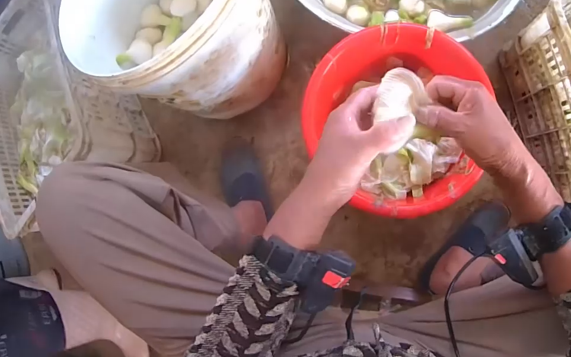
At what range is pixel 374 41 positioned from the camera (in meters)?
0.513

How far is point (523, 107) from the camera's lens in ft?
2.080

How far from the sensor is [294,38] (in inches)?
31.32

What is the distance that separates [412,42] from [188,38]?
0.332 metres

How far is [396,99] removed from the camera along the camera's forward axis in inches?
13.15

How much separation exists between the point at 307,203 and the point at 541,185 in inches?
8.77

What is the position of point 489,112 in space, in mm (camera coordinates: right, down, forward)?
(185, -59, 291)

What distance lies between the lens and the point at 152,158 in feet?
2.656

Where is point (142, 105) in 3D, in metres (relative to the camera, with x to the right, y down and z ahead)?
(-0.362, -0.170, 0.844)

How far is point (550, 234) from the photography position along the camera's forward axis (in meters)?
0.268

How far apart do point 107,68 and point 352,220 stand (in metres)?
0.559

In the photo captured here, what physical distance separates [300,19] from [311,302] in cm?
65.9

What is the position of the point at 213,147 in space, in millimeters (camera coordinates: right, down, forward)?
(-160, -65, 789)

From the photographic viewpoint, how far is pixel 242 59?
54.1cm

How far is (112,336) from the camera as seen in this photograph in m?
0.757

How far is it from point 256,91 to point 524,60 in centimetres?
52.9

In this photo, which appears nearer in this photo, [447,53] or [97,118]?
[447,53]

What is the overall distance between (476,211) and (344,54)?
40.3 centimetres

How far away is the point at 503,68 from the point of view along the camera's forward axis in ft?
2.180
